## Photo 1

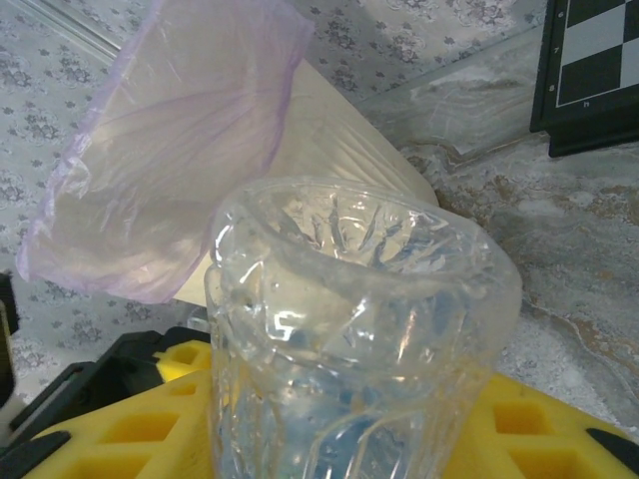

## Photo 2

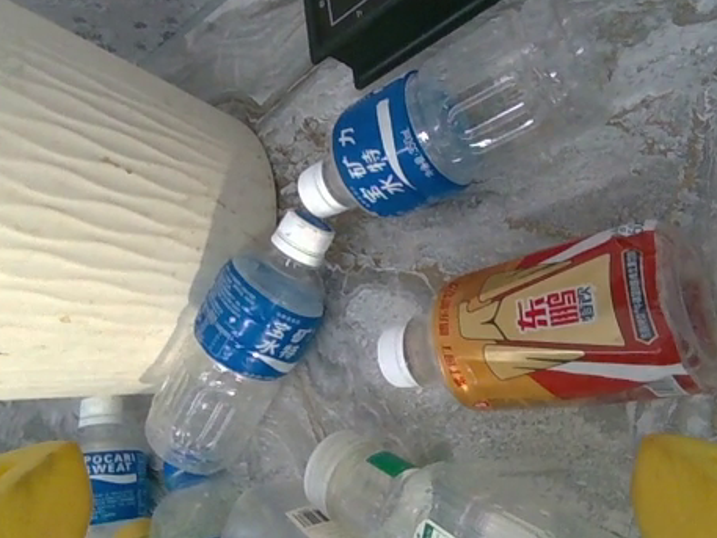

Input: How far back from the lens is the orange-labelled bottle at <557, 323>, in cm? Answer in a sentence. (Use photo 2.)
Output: The orange-labelled bottle at <557, 323> sits about 21.3 cm away.
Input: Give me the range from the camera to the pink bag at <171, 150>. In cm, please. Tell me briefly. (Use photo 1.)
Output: 21.1 cm or so.
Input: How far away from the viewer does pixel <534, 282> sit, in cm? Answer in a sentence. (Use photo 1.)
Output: I'd estimate 30.0 cm.
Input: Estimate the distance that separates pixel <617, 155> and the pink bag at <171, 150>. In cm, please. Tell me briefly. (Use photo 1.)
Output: Around 31.7 cm, point to point.
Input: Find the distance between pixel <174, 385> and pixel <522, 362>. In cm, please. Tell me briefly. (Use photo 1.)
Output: roughly 27.7 cm
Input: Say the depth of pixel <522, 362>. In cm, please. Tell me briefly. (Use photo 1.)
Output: 28.4 cm, roughly.
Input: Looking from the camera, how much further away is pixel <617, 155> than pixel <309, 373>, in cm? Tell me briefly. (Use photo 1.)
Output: By about 22.5 cm.
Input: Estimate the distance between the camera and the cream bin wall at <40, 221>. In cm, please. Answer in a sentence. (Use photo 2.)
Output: It's 29.4 cm away.
